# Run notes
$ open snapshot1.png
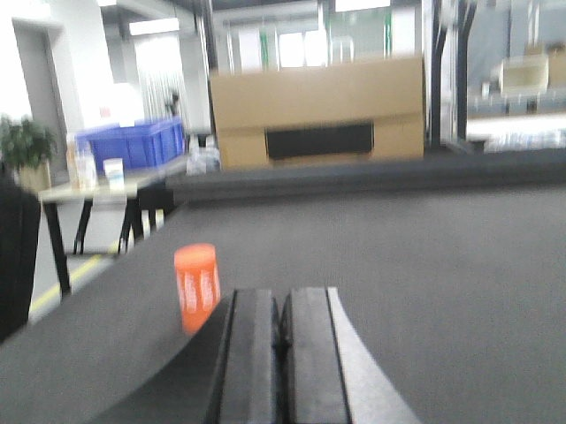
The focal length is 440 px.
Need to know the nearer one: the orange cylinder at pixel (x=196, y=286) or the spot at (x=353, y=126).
Going with the orange cylinder at pixel (x=196, y=286).
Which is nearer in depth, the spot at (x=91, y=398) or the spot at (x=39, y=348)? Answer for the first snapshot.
The nearer one is the spot at (x=91, y=398).
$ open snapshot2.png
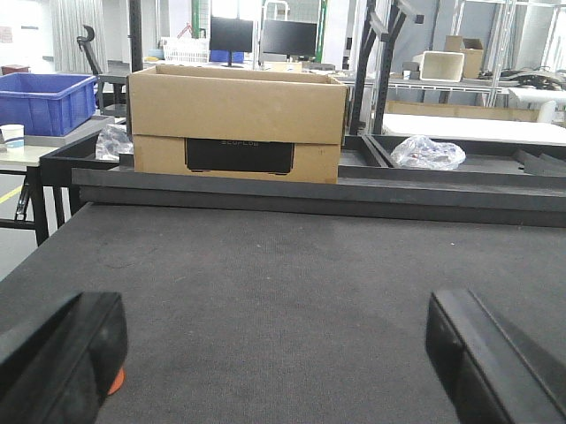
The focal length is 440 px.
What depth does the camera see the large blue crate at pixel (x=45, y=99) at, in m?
Roughly 1.515 metres.
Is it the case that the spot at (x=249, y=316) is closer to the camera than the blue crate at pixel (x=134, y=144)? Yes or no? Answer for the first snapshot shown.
yes
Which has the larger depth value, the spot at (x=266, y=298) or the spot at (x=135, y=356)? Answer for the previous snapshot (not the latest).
The spot at (x=135, y=356).
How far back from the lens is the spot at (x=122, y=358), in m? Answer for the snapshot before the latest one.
It's 0.422 metres away.
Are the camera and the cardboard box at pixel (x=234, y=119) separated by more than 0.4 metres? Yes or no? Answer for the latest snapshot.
yes
